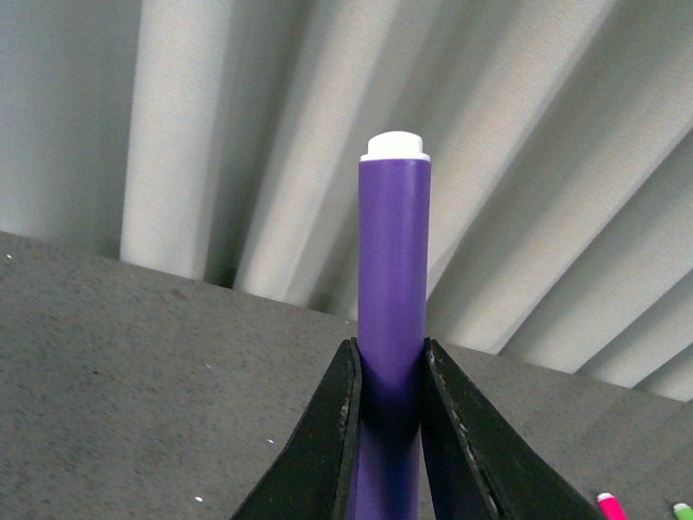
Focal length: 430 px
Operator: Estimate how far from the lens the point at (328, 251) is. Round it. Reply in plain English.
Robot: Seen from the camera, the point at (328, 251) lies at a depth of 44cm.
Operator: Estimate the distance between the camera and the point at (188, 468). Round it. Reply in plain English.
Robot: The depth of the point at (188, 468) is 29cm.
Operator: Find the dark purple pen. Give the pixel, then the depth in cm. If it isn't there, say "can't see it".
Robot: (392, 272), 9cm
